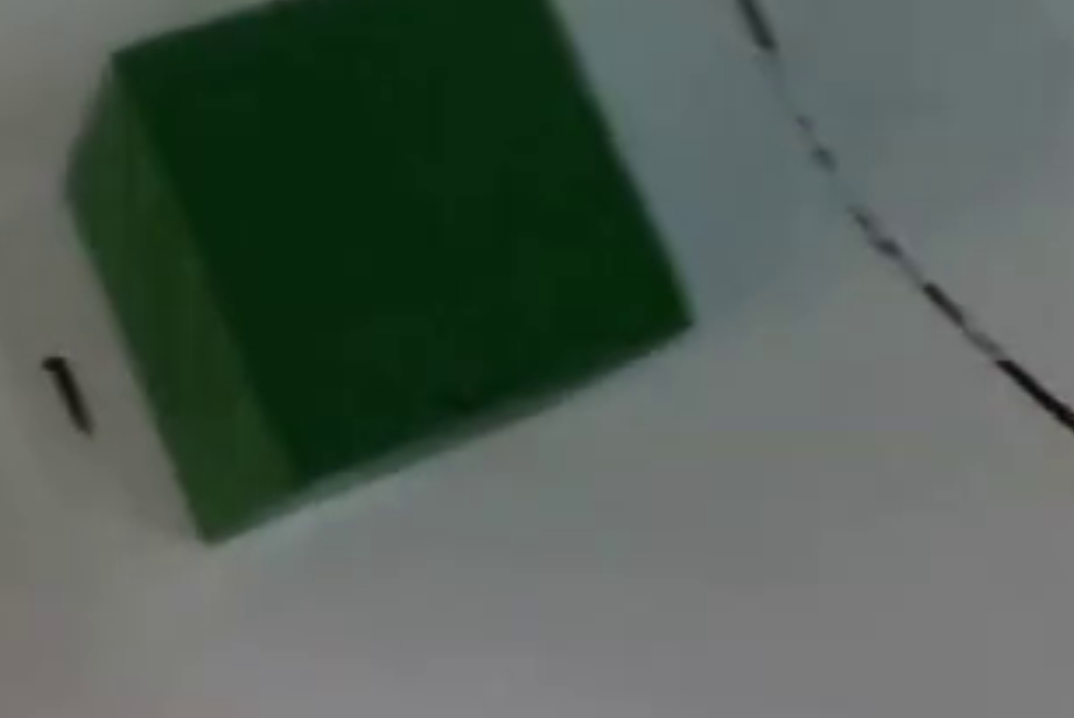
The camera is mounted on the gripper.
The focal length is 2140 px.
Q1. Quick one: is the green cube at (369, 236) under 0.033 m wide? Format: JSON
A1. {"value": false}

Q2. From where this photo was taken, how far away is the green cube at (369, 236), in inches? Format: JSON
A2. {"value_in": 8.9}

